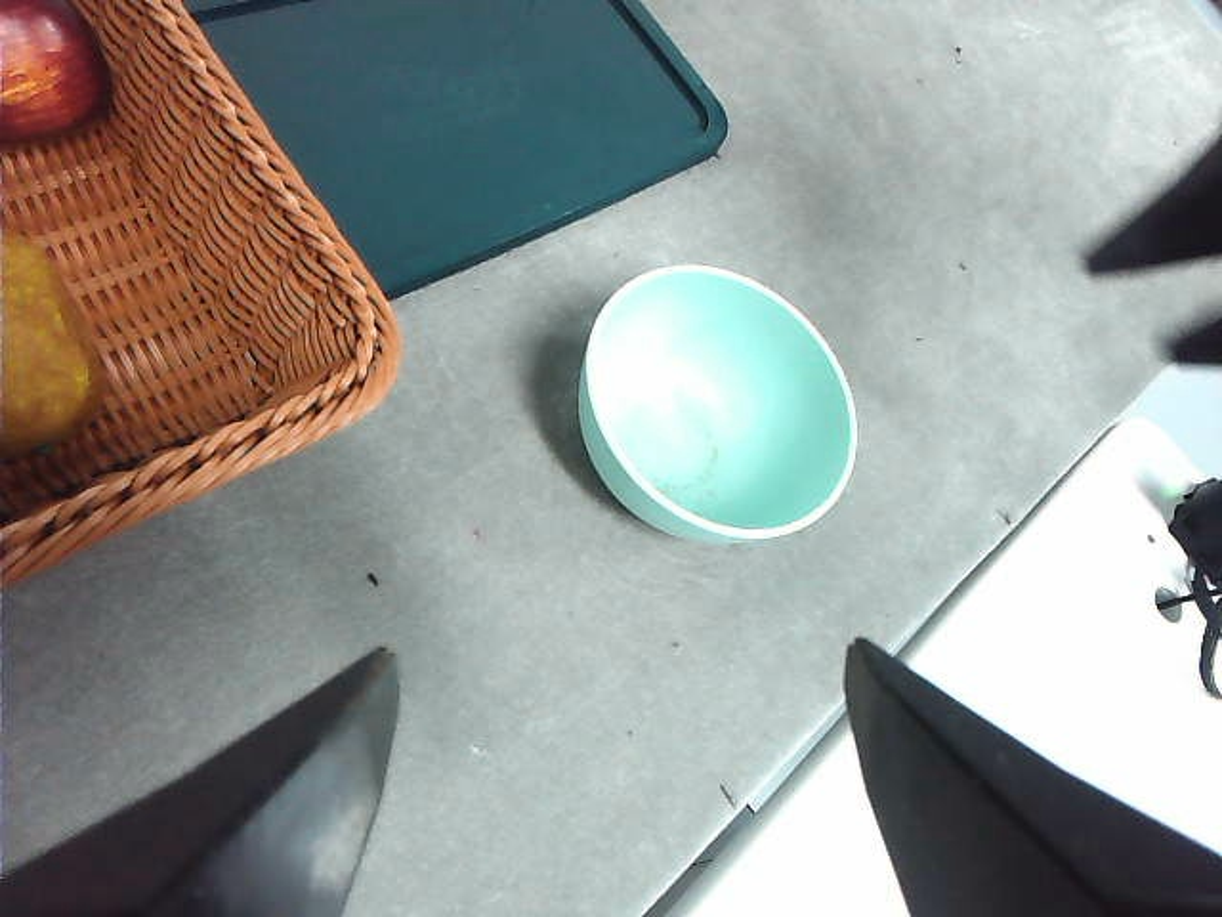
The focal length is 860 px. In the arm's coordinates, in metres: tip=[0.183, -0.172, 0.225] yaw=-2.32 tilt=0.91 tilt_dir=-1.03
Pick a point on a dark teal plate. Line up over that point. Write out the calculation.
Dark teal plate: at (455, 128)
Where the gripper would land: (428, 828)
Error right in the image ≈ -0.023 m (measured parallel to the ground, though from here the point appears right of the landing spot)
Error up in the image ≈ 0.301 m
Image right, in the arm's axes = (cos(yaw), sin(yaw)) = (cos(-2.32), sin(-2.32)) = (-0.681, -0.732)
Image up, in the arm's axes = (-sin(yaw), cos(yaw)) = (0.732, -0.681)
Move = error right × image right + error up × image up = -0.023 × (-0.681, -0.732) + 0.301 × (0.732, -0.681) = (0.236, -0.188) m
New position = tip + move = (0.183, -0.172) + (0.236, -0.188) = (0.419, -0.360) m
Length of the move = √(0.236² + (-0.188)²) = 0.302 m
Already lined up (within 0.02 m)? 0.302 ≥ 0.02, so no
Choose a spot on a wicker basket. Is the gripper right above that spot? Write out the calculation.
Wicker basket: at (249, 335)
Where the gripper would land: (428, 828)
Error right in the image ≈ -0.088 m
Error up in the image ≈ 0.162 m
Image right, in the arm's axes = (cos(yaw), sin(yaw)) = (cos(-2.32), sin(-2.32)) = (-0.681, -0.732)
Image up, in the arm's axes = (-sin(yaw), cos(yaw)) = (0.732, -0.681)
Move = error right × image right + error up × image up = -0.088 × (-0.681, -0.732) + 0.162 × (0.732, -0.681) = (0.179, -0.046) m
New position = tip + move = (0.183, -0.172) + (0.179, -0.046) = (0.362, -0.218) m
Length of the move = √(0.179² + (-0.046)²) = 0.185 m
Lined up (within 0.02 m)? 0.185 ≥ 0.02, so no
